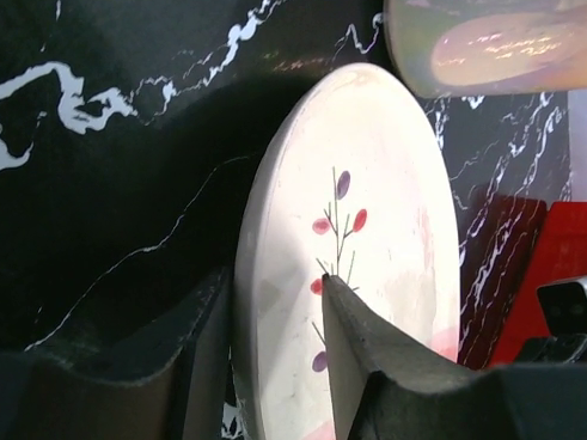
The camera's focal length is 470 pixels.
**Need depth of pixel (x=139, y=245) from the camera. Give it in inches. Just the number.**
6.0

**Find which of the red plastic bin at (x=579, y=258) and the mauve cup at (x=525, y=6) lies farther from the camera.**
red plastic bin

**Tell me how far into the scene the pink-cream plate at (x=370, y=173) sits, measured from the camera. Give it in inches. Just the number.**
8.9

**Depth of pixel (x=384, y=201) from the viewer, in inches? Just the number.**
9.4

**Of the two, pixel (x=285, y=237) and pixel (x=14, y=331), which is closest to the camera?**
pixel (x=14, y=331)

**depth from camera for pixel (x=297, y=324)
Give it in inches. Just the number.**
7.4

**i need the depth for pixel (x=98, y=215)
Give it in inches. Just the number.**
5.5

